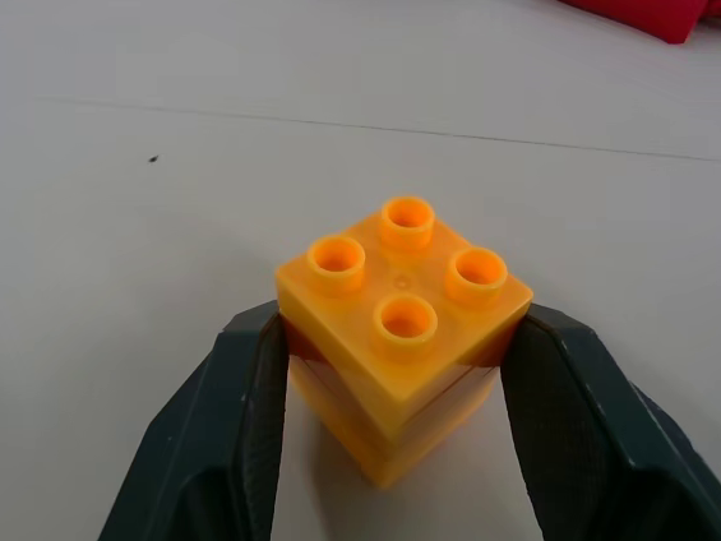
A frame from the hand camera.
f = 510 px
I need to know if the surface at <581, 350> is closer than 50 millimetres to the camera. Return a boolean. false
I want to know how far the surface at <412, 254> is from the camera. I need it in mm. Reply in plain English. In this image, the depth of the surface at <412, 254> is roughly 91 millimetres.
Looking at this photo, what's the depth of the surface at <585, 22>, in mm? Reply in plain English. The camera is separated from the surface at <585, 22> by 279 millimetres.
